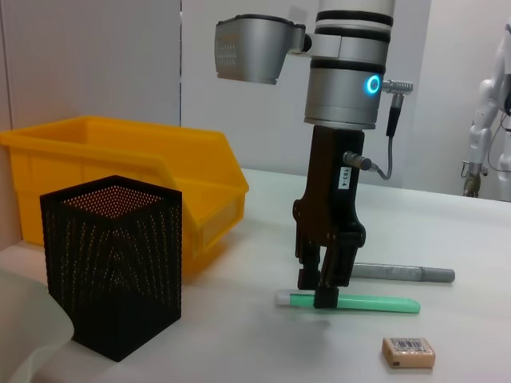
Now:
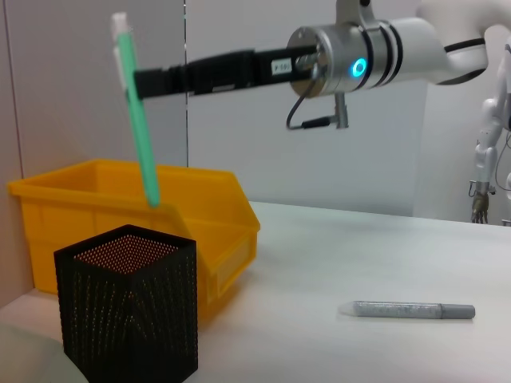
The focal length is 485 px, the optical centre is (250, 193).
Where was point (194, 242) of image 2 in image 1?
[180, 193]
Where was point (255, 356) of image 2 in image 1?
[238, 308]
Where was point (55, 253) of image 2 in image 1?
[41, 197]
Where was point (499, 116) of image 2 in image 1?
[495, 98]
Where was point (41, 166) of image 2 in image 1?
[30, 118]
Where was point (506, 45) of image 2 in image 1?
[507, 25]
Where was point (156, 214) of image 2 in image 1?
[144, 167]
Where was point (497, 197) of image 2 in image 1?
[490, 179]
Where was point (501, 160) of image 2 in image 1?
[494, 142]
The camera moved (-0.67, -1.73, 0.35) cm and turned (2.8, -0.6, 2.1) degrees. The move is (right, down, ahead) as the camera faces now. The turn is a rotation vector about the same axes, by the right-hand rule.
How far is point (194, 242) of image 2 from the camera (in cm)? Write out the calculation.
In image 1: (180, 193)
Lens distortion: small
With the camera's turn undone = (180, 193) rotated by (-2.8, 0.6, -2.1) degrees = (186, 219)
Parallax in y = 219 - 242 = -23 px
Pixels from centre = 219 - 193 = 26 px
Depth = (focal length × move down - pixels from centre × move ahead) / parallax = (485 × (-1.73) - 26 × 0.35) / (-23) = (-839.05 - 9.1) / (-23) = -848.15 / (-23) = 36.9 cm
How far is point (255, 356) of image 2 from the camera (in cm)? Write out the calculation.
In image 1: (238, 308)
Lens distortion: small
With the camera's turn undone = (238, 308) rotated by (-2.8, 0.6, -2.1) degrees = (248, 334)
Parallax in y = 334 - 356 = -22 px
Pixels from centre = 334 - 193 = 141 px
Depth = (focal length × move down - pixels from centre × move ahead) / parallax = (485 × (-1.73) - 141 × 0.35) / (-22) = (-839.05 - 49.35) / (-22) = -888.4 / (-22) = 40.4 cm
